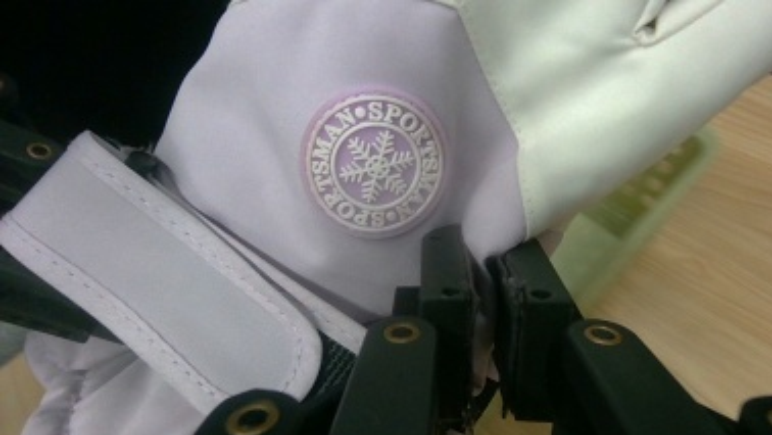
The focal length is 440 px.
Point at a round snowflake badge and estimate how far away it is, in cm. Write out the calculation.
Pixel: (376, 160)
Edge pixels: (305, 164), (444, 164)
Size in the image = 444 - 305 = 139 px
Real size ≈ 2.9 cm
Distance = focal length * real size / size in the image = 440 * 2.9 / 139 = 9.2 cm
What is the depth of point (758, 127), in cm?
32.3
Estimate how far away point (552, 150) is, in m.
0.09
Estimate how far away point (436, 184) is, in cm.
9.4
